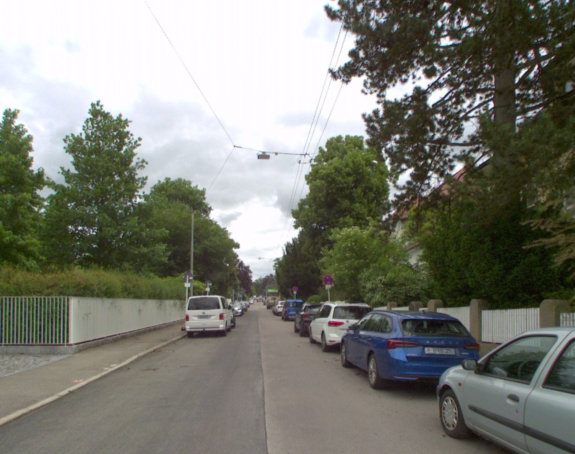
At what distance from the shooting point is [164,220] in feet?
120

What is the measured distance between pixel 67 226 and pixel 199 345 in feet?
46.8

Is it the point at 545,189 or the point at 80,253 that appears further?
the point at 80,253

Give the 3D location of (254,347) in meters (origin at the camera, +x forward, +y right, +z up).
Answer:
(13.68, -1.18, -4.13)

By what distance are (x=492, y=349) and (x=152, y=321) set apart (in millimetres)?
19291

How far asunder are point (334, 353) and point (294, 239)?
5026 cm

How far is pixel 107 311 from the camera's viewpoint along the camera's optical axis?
14.6m

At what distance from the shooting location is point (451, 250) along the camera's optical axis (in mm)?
11674

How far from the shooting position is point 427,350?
6.49 m

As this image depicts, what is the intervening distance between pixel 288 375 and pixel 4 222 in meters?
13.2

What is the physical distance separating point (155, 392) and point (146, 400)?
0.45m

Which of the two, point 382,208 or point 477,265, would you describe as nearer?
point 477,265

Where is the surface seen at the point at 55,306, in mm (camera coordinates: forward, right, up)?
(11749, -7076, -2346)

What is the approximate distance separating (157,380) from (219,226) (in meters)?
38.3

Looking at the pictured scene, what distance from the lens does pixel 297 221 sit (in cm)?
4616

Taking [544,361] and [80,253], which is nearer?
[544,361]

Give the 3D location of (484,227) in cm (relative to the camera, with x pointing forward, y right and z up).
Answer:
(1071, 486, -7)

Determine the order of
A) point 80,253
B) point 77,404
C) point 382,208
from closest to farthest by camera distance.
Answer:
point 77,404 → point 382,208 → point 80,253

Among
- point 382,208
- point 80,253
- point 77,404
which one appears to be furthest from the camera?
point 80,253

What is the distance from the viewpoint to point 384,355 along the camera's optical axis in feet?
22.7

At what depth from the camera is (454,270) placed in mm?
11905

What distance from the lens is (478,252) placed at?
35.1 ft

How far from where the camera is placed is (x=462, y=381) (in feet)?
14.9
